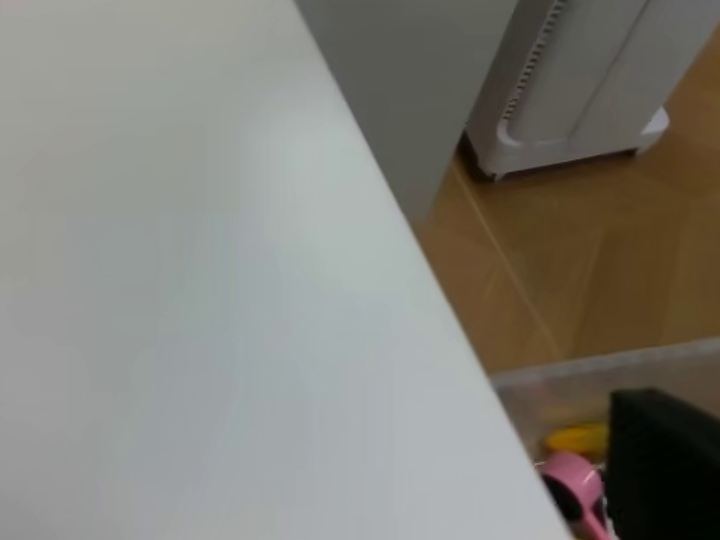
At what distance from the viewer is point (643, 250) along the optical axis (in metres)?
1.424

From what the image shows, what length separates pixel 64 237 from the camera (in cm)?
43.2

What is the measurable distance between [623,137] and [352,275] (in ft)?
3.544

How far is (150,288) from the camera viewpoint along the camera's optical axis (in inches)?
16.74

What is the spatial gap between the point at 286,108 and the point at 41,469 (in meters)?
0.247

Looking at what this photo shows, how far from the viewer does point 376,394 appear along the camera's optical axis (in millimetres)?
415

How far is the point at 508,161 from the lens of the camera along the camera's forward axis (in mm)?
1384

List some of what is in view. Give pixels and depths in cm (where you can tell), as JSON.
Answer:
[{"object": "white appliance", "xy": [599, 59], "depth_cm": 119.7}, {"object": "clear plastic bin", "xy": [669, 380]}]

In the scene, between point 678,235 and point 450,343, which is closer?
point 450,343

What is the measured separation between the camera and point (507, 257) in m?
1.373

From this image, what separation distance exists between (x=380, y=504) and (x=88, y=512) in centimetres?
13.0

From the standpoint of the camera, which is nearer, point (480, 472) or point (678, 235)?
point (480, 472)

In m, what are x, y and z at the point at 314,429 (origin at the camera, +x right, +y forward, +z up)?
(-0.022, 0.401, -0.076)

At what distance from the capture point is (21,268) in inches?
16.51

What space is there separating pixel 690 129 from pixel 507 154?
431 mm

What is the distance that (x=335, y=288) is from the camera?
1.453ft

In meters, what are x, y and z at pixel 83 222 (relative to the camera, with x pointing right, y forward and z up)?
(-0.145, 0.438, 0.025)

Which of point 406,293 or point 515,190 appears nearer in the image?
point 406,293
